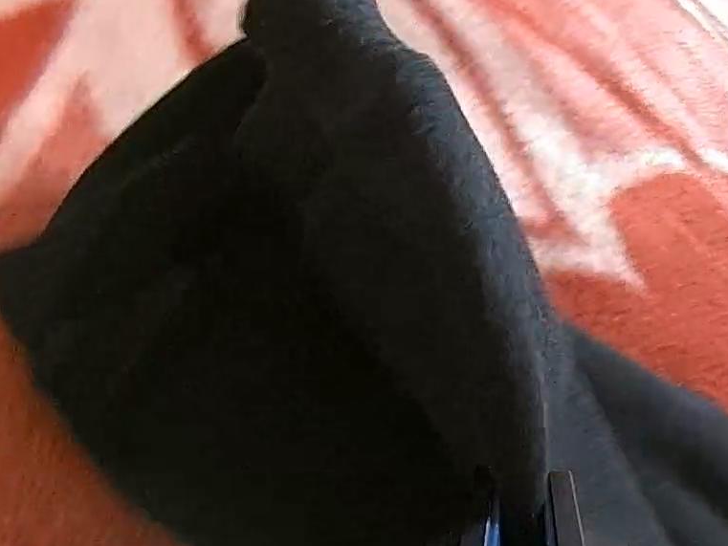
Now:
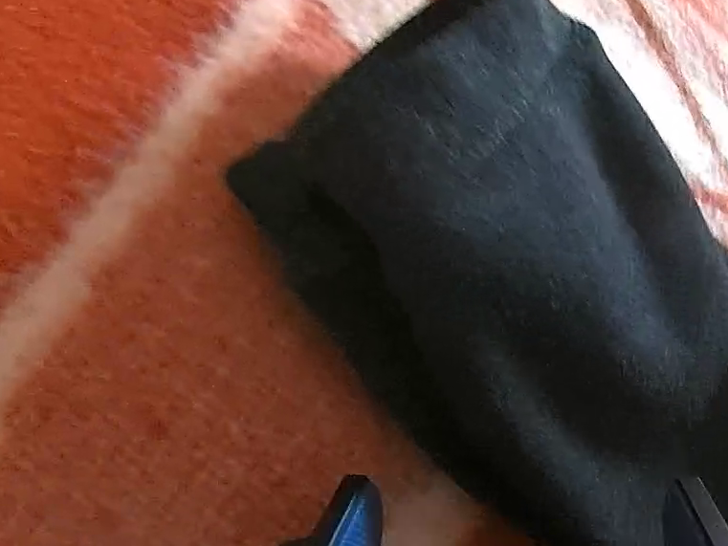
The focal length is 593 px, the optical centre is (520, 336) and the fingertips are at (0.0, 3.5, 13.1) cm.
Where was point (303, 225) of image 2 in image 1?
[49, 323]
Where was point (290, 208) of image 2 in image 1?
[38, 309]
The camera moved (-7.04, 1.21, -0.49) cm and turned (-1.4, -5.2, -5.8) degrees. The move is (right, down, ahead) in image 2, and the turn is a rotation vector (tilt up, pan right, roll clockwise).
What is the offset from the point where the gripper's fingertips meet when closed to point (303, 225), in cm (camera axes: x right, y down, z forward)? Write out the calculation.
Same point in image 1: (49, 323)
Lens distortion: too large to triangulate
Depth by eye ≈ 14.8 cm
Right of the camera ≈ -5.7 cm
Down from the camera ≈ -3.0 cm
From the fingertips = (right, down, depth) − fingertips = (-5.7, -3.0, 14.8) − (0.0, 3.5, 13.1) = (-5.7, -6.5, 1.7) cm
Between the fingers? no
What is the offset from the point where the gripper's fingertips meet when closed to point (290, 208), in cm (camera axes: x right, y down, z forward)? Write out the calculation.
Same point in image 1: (38, 309)
Lens distortion: too large to triangulate
Depth by eye ≈ 14.7 cm
Right of the camera ≈ -6.1 cm
Down from the camera ≈ -3.4 cm
From the fingertips = (right, down, depth) − fingertips = (-6.1, -3.4, 14.7) − (0.0, 3.5, 13.1) = (-6.1, -6.9, 1.6) cm
Between the fingers? no
